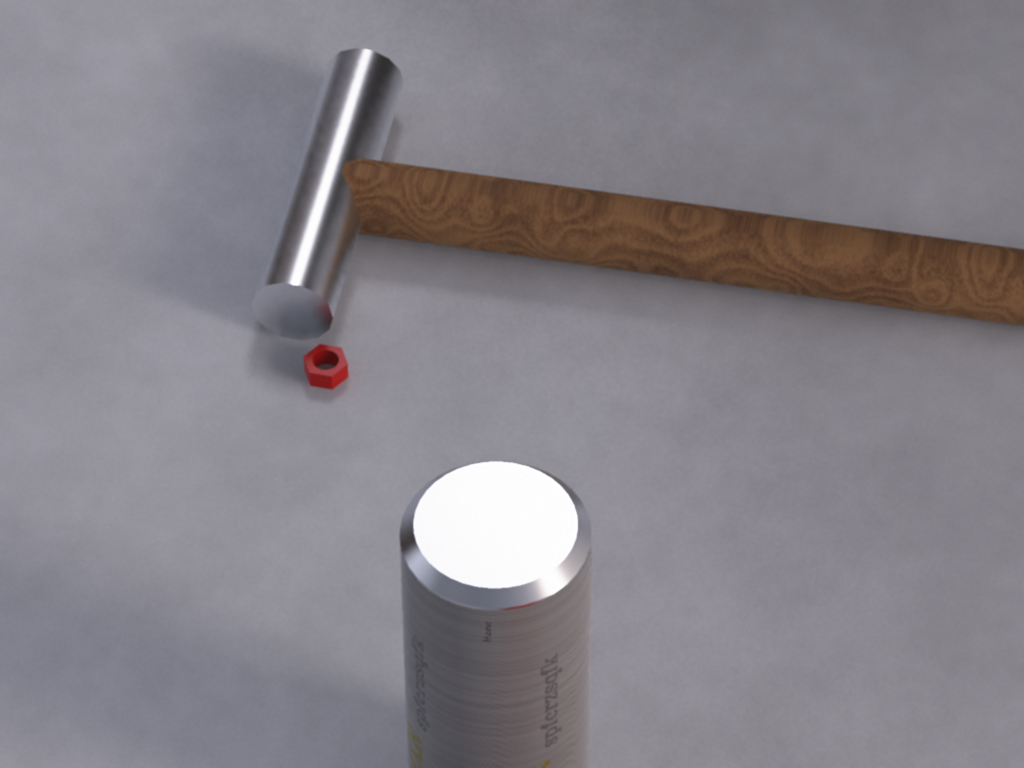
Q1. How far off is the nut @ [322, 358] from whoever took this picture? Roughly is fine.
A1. 1.5 metres

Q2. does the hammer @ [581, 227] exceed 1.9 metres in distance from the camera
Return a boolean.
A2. false

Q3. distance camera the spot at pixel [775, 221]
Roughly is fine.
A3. 1.5 metres

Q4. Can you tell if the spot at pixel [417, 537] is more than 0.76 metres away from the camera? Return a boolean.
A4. true

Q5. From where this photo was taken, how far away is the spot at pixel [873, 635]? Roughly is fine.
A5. 1.4 metres

